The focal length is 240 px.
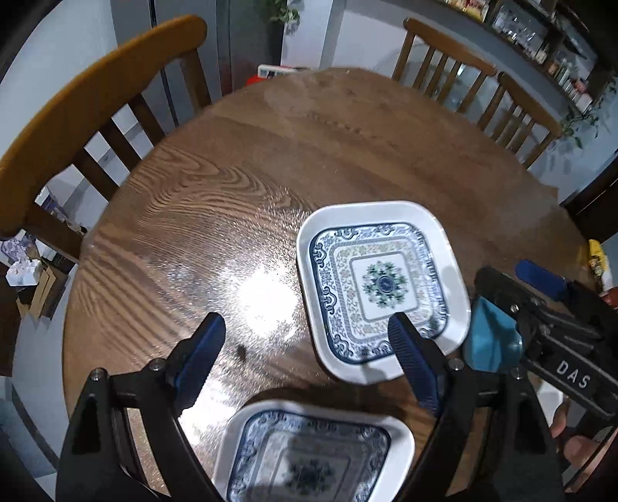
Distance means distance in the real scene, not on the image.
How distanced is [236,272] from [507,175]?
459 mm

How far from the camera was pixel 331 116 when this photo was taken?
0.27 metres

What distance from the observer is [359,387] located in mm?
153

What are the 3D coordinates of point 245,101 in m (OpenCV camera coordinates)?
(-0.089, -0.206, 0.265)

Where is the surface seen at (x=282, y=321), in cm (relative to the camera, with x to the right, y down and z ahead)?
(-2.1, 4.9, 16.6)

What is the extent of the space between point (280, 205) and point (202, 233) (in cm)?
7.2

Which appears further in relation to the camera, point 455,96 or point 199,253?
point 455,96

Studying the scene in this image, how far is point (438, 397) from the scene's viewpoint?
0.199 ft

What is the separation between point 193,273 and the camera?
17.0 cm

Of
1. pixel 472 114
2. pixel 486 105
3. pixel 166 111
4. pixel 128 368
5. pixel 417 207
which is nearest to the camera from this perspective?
pixel 128 368

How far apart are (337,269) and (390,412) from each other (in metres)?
0.12

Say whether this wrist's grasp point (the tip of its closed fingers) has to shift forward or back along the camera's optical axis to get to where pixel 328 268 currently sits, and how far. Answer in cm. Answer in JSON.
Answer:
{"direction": "forward", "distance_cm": 5.3}

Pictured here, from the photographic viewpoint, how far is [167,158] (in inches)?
8.34

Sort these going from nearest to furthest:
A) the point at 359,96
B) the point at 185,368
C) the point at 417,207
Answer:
1. the point at 185,368
2. the point at 417,207
3. the point at 359,96

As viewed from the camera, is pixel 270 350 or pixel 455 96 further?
pixel 455 96

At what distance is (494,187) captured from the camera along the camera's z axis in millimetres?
276

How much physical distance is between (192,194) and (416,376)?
0.725ft

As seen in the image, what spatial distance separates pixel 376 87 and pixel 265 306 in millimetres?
398

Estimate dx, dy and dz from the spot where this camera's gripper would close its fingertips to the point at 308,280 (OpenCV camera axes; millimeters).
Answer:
(-1, -15, 42)

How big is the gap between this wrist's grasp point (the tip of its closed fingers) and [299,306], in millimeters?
43

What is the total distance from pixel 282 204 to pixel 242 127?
123 millimetres

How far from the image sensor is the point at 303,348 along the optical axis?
16.0 centimetres

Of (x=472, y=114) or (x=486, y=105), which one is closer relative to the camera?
(x=486, y=105)

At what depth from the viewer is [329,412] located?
135 mm

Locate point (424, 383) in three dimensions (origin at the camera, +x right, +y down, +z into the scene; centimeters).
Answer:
(4.3, 5.0, 7.3)

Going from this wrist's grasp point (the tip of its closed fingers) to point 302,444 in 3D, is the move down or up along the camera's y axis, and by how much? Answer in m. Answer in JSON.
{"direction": "down", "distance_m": 0.097}

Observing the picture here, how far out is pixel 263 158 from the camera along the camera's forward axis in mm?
224
